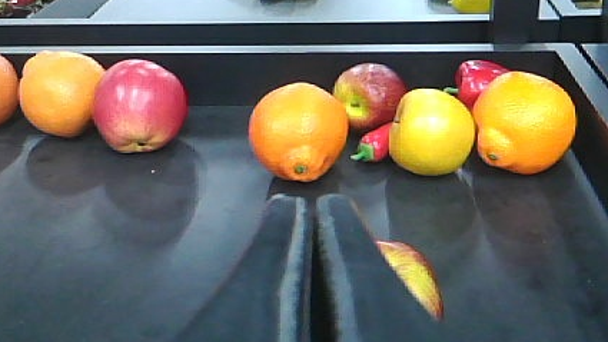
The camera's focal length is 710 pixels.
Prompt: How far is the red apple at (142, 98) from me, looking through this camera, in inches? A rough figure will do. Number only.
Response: 28

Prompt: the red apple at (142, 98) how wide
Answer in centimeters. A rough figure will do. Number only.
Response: 9

